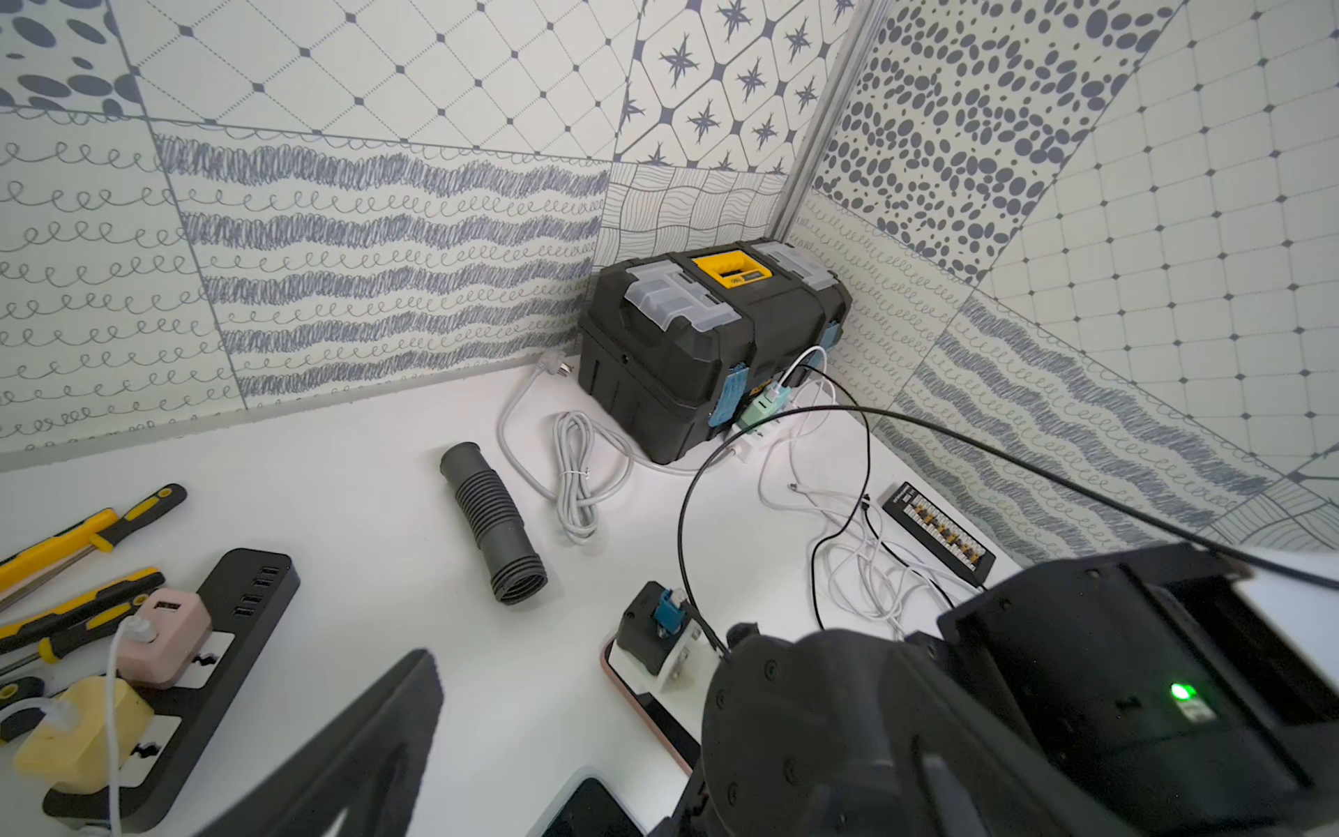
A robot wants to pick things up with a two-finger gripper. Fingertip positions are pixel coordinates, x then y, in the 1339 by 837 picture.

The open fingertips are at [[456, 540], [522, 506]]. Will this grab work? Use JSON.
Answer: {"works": true}

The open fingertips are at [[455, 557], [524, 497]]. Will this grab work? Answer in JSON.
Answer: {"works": true}

